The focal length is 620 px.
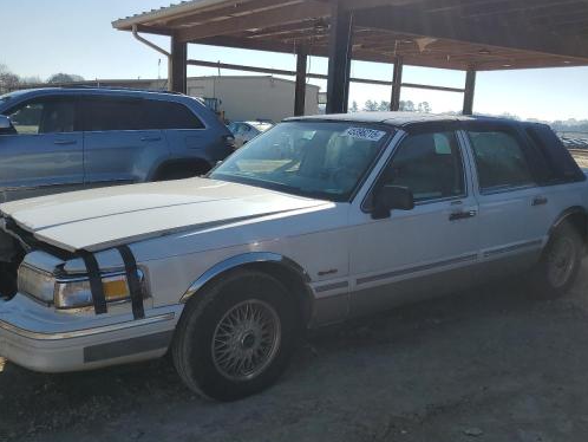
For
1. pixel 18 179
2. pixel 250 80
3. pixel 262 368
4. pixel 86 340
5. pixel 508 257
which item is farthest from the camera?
pixel 250 80

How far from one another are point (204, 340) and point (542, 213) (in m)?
3.22

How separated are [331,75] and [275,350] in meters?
7.81

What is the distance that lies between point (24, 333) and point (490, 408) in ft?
8.36

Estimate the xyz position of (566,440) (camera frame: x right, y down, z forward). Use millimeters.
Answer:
(1425, 1147, 3213)

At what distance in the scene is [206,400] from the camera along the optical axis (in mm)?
3515

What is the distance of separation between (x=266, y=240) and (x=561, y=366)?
2.28m

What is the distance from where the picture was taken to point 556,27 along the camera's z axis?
45.2 ft

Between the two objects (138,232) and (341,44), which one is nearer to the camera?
(138,232)

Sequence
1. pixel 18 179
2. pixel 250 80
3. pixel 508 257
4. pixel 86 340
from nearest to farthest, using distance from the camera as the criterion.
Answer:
pixel 86 340 < pixel 508 257 < pixel 18 179 < pixel 250 80

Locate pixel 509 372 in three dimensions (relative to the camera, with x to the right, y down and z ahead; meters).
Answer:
(1.42, 1.00, 4.06)

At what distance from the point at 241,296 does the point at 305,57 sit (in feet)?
55.4

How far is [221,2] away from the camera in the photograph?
11.9m

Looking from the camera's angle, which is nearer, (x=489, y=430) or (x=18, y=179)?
(x=489, y=430)

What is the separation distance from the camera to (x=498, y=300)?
18.5 feet

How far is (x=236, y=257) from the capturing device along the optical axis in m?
3.33

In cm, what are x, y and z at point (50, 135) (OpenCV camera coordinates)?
(-280, -98, 724)

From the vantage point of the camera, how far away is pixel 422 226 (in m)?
4.23

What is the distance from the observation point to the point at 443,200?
4412 mm

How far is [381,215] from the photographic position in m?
3.92

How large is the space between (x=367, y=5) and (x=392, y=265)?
7144 millimetres

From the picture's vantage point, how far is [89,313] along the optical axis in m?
2.99

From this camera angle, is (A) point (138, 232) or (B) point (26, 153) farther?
(B) point (26, 153)
